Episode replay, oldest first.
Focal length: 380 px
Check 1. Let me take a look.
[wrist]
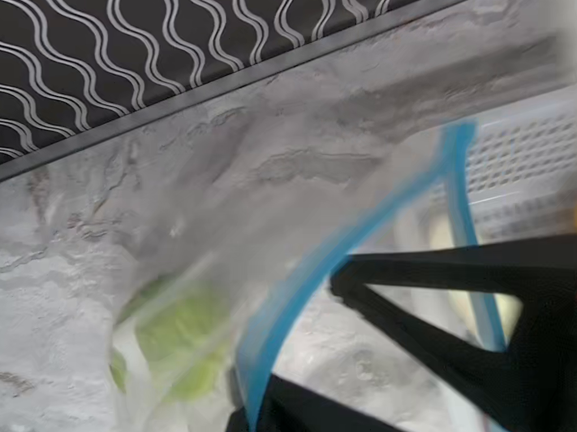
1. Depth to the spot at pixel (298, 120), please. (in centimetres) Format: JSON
{"answer_cm": 43.8}
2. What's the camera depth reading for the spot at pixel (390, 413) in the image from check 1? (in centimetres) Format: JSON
{"answer_cm": 34.9}
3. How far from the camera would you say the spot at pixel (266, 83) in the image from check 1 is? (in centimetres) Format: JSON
{"answer_cm": 45.7}
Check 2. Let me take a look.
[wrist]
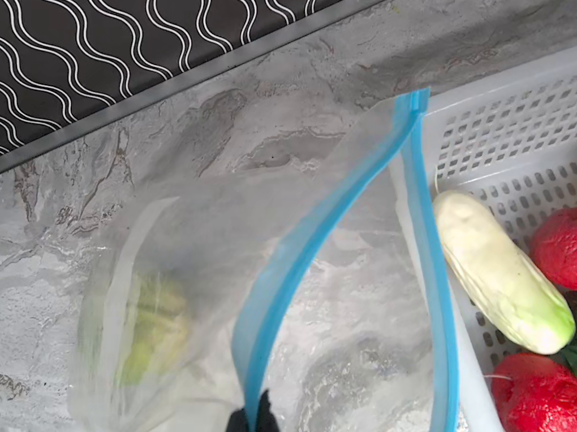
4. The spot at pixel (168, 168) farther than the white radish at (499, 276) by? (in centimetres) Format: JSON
{"answer_cm": 12.3}
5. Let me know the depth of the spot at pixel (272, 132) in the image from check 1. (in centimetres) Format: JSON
{"answer_cm": 43.8}
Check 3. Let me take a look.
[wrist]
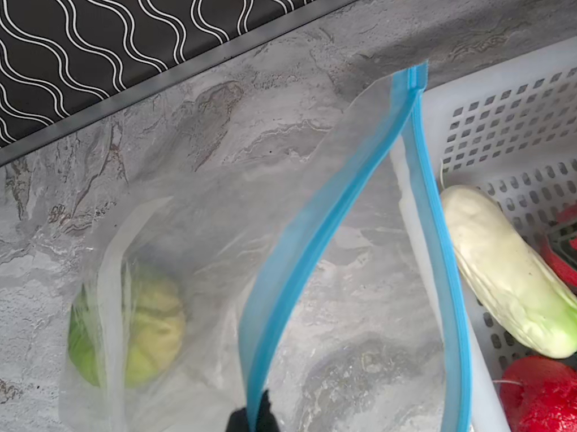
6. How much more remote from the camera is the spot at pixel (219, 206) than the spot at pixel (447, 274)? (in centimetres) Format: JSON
{"answer_cm": 22.7}
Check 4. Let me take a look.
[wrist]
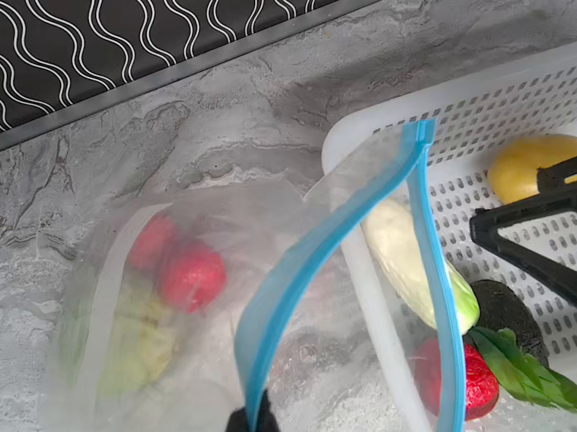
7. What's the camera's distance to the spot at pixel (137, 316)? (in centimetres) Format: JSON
{"answer_cm": 37.0}
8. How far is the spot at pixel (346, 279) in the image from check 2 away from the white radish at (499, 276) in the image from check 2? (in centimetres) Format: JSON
{"answer_cm": 12.3}
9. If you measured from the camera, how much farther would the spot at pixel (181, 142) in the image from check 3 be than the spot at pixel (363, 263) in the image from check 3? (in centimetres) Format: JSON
{"answer_cm": 5.6}
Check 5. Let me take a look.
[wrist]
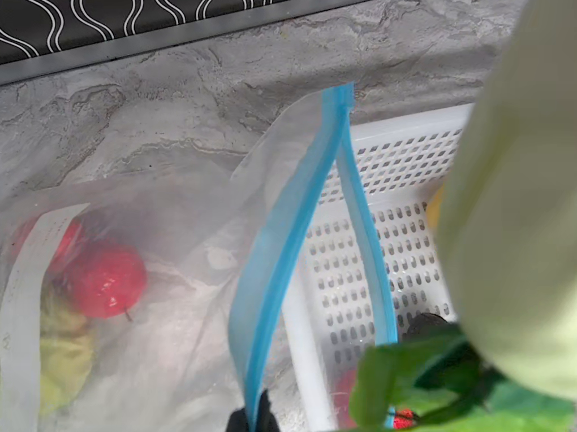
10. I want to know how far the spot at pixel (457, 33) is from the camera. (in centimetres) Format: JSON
{"answer_cm": 45.9}
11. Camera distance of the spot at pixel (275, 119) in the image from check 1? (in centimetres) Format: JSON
{"answer_cm": 44.1}
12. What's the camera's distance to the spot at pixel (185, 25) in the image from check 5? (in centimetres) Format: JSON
{"answer_cm": 42.5}
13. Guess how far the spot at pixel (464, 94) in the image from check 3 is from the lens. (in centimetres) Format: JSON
{"answer_cm": 26.2}
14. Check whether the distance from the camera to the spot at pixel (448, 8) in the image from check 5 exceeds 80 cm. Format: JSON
{"answer": false}
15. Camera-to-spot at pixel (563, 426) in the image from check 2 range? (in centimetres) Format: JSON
{"answer_cm": 25.9}
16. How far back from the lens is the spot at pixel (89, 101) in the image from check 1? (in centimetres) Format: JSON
{"answer_cm": 46.1}
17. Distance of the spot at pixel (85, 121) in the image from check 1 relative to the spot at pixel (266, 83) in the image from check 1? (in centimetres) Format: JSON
{"answer_cm": 24.9}
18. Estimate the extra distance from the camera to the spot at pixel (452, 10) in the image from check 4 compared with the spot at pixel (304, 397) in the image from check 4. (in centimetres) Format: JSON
{"answer_cm": 11.5}
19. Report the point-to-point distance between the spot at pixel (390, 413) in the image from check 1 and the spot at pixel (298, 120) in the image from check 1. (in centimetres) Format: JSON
{"answer_cm": 29.4}
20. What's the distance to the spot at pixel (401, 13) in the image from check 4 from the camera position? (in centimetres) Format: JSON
{"answer_cm": 46.5}
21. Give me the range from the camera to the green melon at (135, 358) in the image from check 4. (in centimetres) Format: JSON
{"answer_cm": 35.9}
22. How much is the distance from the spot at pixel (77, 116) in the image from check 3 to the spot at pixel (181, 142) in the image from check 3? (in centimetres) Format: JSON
{"answer_cm": 16.8}
